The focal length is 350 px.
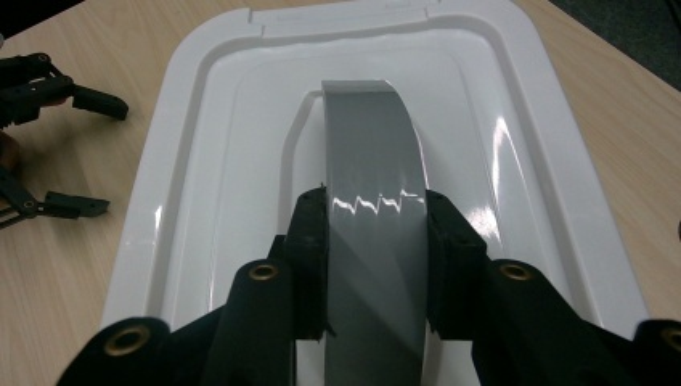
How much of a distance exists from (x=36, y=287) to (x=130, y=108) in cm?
16.9

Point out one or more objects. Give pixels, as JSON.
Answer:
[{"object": "grey handle", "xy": [373, 211]}]

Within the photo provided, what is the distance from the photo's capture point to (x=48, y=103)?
28.4cm

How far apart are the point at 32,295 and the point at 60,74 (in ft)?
0.594

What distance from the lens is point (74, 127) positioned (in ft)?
1.071

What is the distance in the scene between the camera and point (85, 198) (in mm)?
272

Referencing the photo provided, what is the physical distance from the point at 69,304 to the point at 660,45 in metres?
1.497

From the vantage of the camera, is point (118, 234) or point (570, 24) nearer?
point (118, 234)

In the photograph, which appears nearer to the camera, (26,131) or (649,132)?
(649,132)

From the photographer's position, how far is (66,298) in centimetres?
26.4

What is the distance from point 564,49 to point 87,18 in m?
0.490

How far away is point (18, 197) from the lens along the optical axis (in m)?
0.243

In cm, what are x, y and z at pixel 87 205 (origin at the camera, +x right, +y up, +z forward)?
(-19.6, -1.0, 27.0)

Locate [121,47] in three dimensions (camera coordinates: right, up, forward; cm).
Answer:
(-22.8, 15.1, 36.1)

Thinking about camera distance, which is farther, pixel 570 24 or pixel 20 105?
pixel 570 24

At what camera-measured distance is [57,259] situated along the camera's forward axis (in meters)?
0.277

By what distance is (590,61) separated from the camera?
30.3 centimetres

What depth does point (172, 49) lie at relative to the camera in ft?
1.158
